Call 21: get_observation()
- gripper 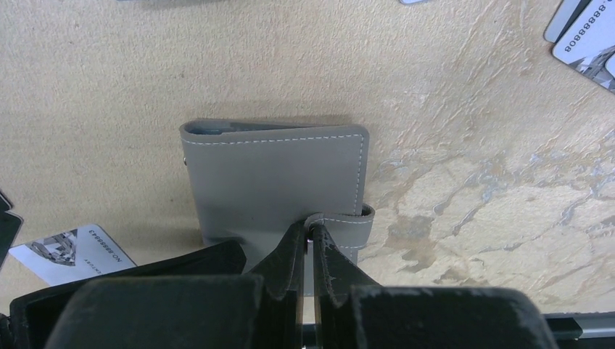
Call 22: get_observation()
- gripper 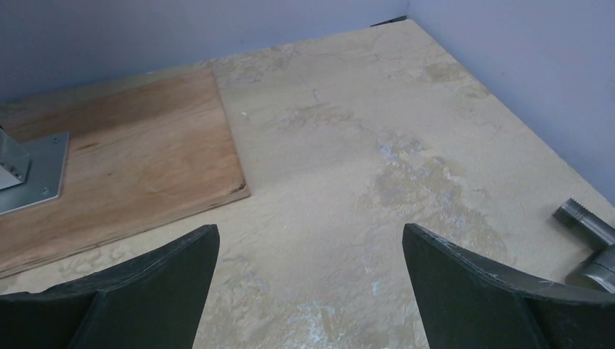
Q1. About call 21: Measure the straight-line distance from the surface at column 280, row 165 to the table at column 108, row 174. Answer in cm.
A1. 8.0

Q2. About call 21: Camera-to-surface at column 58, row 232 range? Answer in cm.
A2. 16.1

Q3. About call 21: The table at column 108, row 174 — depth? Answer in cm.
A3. 14.5

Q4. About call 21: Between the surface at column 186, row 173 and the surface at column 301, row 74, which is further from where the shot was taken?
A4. surface at column 186, row 173

